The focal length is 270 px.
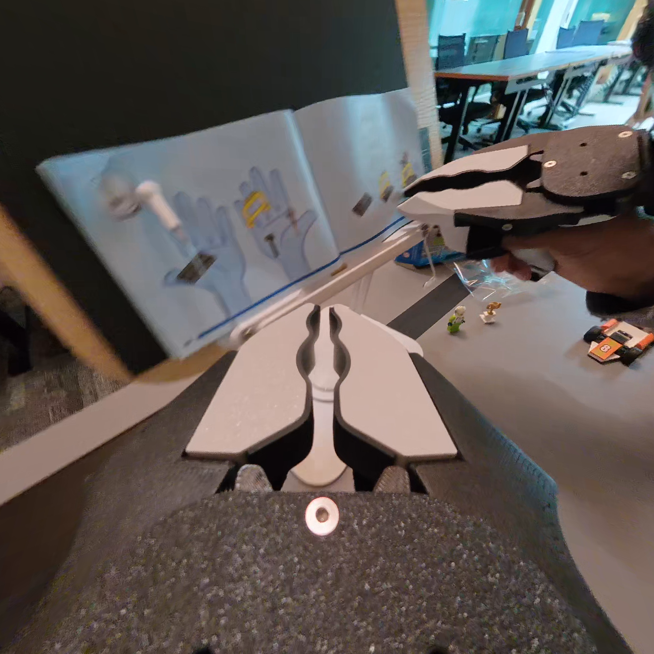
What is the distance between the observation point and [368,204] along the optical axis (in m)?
0.223

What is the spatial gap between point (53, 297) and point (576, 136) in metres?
0.331

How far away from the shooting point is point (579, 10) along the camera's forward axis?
12.897ft

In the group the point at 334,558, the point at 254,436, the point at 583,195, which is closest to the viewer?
the point at 334,558

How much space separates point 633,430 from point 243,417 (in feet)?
1.366

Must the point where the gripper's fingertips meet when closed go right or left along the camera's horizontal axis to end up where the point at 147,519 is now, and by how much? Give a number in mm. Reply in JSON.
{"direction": "left", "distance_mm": 32}

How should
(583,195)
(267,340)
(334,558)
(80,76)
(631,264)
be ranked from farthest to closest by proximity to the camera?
(631,264), (583,195), (80,76), (267,340), (334,558)

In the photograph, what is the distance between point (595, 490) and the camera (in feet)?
0.832

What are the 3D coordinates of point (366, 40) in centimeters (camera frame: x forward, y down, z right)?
(20.0, -20.9, 2.9)

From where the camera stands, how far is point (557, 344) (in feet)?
1.224

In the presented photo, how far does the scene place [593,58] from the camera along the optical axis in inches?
111.41

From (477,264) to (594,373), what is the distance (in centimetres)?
23.3

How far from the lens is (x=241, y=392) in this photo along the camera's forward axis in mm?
78

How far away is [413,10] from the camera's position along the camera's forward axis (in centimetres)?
22.4

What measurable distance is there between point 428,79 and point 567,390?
0.365m

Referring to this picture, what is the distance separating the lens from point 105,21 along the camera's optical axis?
0.121 m

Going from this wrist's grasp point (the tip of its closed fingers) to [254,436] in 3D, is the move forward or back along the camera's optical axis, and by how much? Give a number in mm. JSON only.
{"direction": "back", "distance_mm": 77}

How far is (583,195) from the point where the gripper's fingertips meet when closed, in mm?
173

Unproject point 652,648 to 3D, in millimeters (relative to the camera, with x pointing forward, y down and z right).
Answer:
(188, 220, 223)

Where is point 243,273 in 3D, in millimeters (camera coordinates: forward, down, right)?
(173, -34, -53)

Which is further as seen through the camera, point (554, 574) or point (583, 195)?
point (583, 195)

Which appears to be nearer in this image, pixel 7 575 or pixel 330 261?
pixel 330 261

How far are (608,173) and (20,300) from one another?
2499 millimetres

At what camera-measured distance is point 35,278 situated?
0.126 meters

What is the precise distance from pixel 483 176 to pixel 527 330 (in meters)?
0.268

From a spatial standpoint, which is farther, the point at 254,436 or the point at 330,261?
the point at 330,261

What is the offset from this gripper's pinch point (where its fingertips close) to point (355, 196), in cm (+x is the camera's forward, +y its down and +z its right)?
(7.1, -9.3, 2.4)
